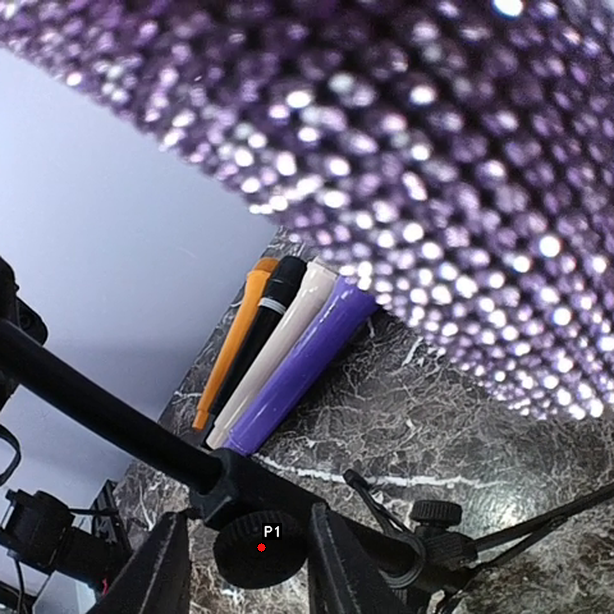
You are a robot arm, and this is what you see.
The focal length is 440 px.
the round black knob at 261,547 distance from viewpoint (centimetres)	8.8
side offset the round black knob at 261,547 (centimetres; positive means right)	0.3
